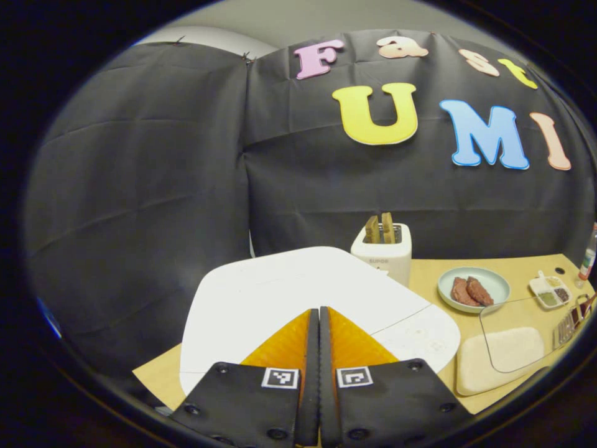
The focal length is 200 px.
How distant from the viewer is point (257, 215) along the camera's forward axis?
3.409 ft

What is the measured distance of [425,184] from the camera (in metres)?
0.58

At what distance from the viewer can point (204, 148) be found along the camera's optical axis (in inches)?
31.75

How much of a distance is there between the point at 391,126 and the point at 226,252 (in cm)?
98.6

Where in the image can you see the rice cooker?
[290,292]

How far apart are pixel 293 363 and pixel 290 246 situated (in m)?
0.90

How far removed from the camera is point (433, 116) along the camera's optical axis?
49.8 cm

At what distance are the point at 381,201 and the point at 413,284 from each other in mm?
361

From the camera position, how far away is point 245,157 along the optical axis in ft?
3.30

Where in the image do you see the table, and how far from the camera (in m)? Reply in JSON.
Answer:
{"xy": [433, 274], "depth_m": 0.514}

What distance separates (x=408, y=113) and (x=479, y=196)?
0.43m

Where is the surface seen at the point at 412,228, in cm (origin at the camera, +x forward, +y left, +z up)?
(64.5, -41.9, -1.9)

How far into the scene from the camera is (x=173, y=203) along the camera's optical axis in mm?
718

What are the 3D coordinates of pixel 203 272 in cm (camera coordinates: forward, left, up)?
(84.7, 45.7, -25.6)

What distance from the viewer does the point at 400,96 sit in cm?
53.7

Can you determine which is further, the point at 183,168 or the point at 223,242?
the point at 223,242

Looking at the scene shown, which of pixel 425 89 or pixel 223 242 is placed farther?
pixel 223 242

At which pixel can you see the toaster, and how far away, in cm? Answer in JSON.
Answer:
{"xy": [382, 249], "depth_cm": 41.4}

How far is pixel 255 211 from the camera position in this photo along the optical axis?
1039 mm

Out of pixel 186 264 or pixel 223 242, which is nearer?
pixel 186 264
